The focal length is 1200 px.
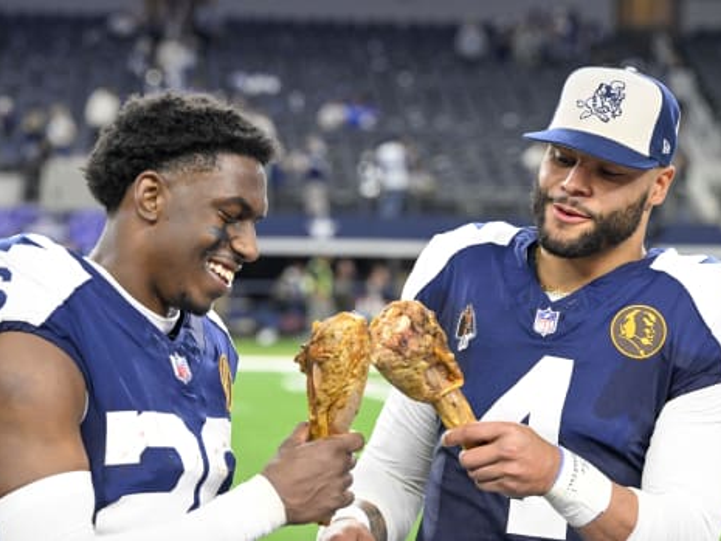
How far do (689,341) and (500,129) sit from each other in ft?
64.3

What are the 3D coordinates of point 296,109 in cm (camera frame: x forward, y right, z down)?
(2191, -116, -294)

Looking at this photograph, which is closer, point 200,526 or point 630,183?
point 200,526

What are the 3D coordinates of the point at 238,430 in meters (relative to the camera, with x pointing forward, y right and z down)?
(9.87, -1.00, 1.31)

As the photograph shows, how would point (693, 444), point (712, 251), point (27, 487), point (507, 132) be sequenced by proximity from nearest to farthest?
point (27, 487)
point (693, 444)
point (712, 251)
point (507, 132)

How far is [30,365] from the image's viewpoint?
7.66ft

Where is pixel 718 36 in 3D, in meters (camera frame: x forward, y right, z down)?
(26.66, 7.98, -5.22)

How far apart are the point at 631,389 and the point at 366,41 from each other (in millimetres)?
23251

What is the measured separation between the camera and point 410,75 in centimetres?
2410

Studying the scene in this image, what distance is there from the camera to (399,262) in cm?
1859

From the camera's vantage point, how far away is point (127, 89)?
72.0 ft

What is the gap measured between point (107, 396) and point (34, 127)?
17.4 m

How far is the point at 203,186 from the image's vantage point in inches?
105

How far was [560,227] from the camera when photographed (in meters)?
2.98

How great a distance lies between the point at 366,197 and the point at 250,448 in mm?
10080

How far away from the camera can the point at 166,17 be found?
2495 cm

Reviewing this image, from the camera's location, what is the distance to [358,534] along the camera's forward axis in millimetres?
2936

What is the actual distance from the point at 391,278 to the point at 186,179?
15.9m

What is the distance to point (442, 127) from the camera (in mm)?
21966

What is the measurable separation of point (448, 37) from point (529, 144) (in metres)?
5.84

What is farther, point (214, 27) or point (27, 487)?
point (214, 27)

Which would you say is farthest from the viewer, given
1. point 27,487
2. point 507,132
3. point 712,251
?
point 507,132

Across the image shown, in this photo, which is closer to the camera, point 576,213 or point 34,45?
point 576,213
